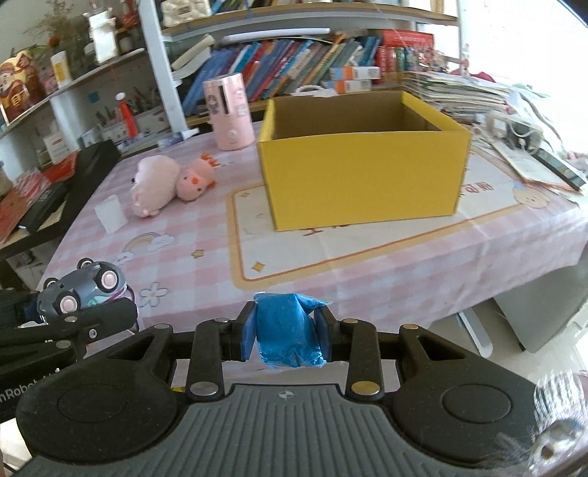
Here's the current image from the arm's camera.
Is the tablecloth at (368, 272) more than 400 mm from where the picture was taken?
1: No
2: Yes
1
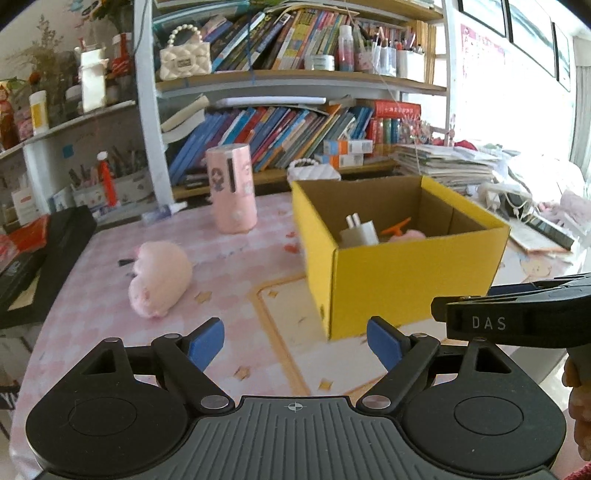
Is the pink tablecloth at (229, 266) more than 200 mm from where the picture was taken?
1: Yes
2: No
1
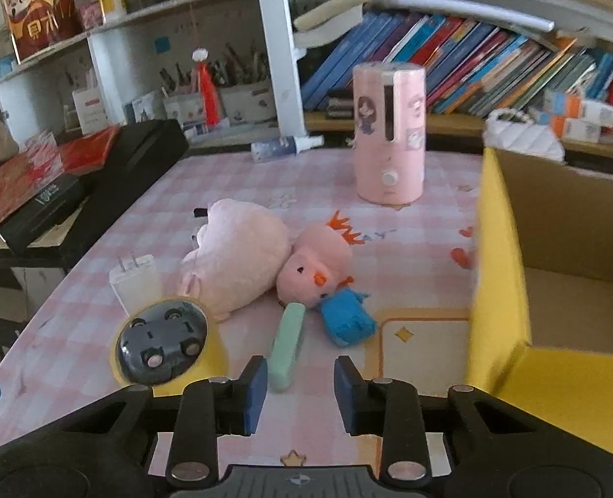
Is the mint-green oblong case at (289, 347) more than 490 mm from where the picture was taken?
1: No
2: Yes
1
